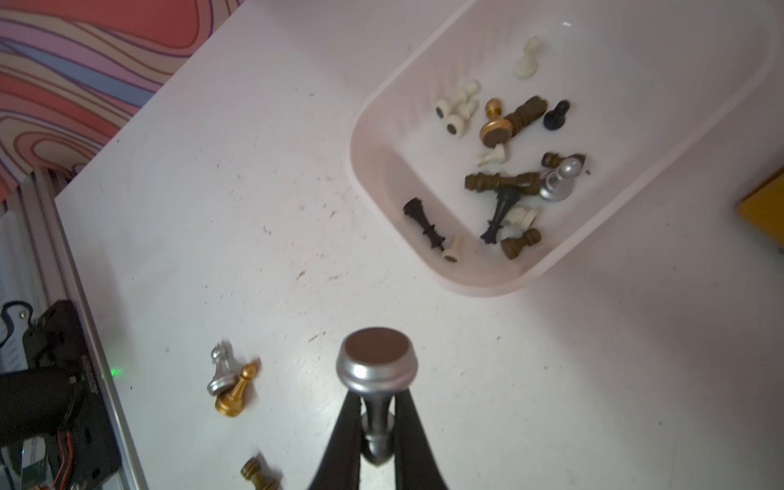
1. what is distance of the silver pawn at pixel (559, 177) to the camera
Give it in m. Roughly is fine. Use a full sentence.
The silver pawn at pixel (559, 177) lies at roughly 0.21 m from the camera.
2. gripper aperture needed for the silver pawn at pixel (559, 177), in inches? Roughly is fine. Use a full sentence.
The silver pawn at pixel (559, 177) has a width of 1 in.
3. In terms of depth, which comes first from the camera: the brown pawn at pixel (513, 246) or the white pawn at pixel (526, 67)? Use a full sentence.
In the comparison between the brown pawn at pixel (513, 246) and the white pawn at pixel (526, 67), the closer to the camera is the brown pawn.
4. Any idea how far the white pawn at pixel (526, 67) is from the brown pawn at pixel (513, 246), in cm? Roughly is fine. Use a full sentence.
The real-world distance between the white pawn at pixel (526, 67) and the brown pawn at pixel (513, 246) is approximately 16 cm.
